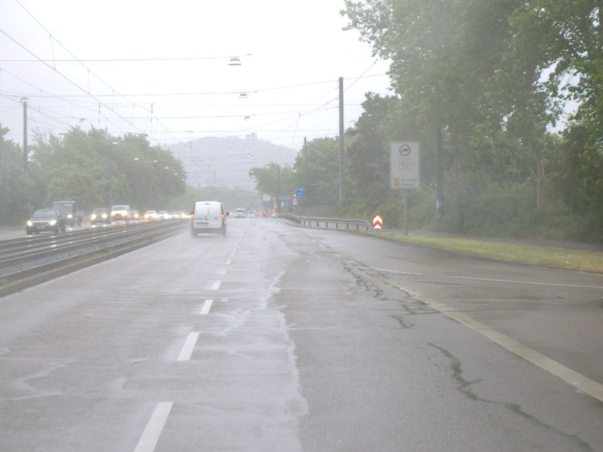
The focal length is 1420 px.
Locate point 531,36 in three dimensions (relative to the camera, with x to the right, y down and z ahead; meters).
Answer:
(8.17, -6.70, 50.38)

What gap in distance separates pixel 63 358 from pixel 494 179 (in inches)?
2556

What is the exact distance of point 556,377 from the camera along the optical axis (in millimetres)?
12410

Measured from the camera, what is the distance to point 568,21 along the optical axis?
165 feet

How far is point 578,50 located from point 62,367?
1629 inches

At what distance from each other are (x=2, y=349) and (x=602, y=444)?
24.4 feet

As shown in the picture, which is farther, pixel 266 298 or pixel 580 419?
pixel 266 298

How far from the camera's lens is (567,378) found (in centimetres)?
1254

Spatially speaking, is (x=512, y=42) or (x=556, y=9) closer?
(x=556, y=9)

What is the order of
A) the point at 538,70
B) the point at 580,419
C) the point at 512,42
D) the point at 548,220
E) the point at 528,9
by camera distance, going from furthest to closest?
the point at 548,220 > the point at 538,70 > the point at 512,42 > the point at 528,9 > the point at 580,419

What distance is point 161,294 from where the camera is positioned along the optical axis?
23.4 metres

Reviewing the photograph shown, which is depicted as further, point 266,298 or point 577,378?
point 266,298

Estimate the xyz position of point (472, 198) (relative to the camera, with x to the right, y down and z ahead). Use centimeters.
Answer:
(936, -150, 7750)

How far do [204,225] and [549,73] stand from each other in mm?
23109

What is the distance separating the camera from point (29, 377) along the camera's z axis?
12.1 meters

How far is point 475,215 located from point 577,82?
2454cm

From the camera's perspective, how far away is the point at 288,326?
17.6 meters

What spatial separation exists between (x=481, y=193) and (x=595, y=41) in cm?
2647

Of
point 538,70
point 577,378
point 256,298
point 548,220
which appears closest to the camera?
point 577,378

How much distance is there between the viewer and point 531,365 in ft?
44.2

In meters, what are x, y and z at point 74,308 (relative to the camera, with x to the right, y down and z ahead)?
(-3.20, 1.15, 20.00)

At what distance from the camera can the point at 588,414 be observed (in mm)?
10368

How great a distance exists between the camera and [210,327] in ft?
57.1
